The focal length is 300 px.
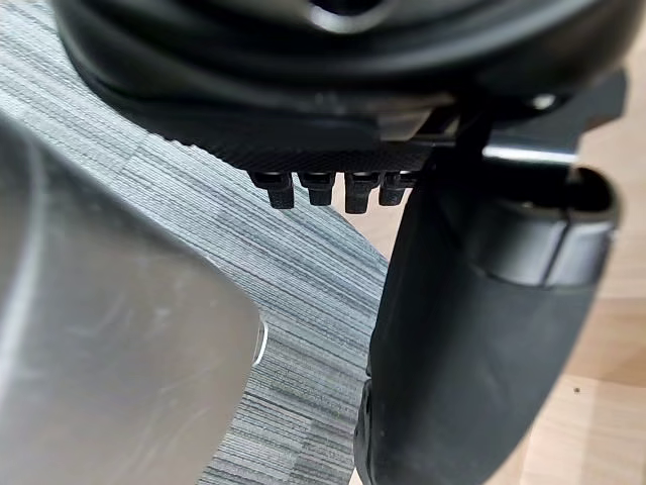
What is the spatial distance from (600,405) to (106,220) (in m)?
0.776

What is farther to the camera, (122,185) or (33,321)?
(122,185)

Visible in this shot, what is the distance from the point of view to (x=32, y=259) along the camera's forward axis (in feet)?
0.205

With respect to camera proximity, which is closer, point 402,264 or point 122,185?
point 402,264

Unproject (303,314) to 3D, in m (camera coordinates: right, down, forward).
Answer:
(-0.061, 0.107, 0.559)

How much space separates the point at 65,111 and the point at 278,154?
1.856 feet

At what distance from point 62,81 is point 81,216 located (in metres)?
0.571

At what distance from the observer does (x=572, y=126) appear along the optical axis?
4.6 centimetres

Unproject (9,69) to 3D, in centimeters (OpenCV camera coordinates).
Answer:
(-47.1, -27.1, 41.7)

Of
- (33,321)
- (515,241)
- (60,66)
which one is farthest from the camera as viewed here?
(60,66)

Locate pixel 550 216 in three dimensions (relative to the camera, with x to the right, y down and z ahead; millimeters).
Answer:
(27, -5, 38)

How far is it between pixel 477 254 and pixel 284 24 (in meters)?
0.040

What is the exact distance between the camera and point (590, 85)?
4.5 centimetres

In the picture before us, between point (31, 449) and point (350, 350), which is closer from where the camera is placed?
point (31, 449)

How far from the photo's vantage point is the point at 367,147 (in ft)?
0.200

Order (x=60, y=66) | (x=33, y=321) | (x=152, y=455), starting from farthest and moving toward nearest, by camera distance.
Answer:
(x=60, y=66) > (x=152, y=455) > (x=33, y=321)

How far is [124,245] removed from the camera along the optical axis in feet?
0.259

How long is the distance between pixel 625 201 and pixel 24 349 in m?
0.380

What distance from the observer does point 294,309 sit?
55.3cm

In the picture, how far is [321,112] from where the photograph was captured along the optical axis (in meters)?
0.048

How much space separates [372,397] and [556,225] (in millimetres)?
47

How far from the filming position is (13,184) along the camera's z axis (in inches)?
2.41

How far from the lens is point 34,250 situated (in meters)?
0.063
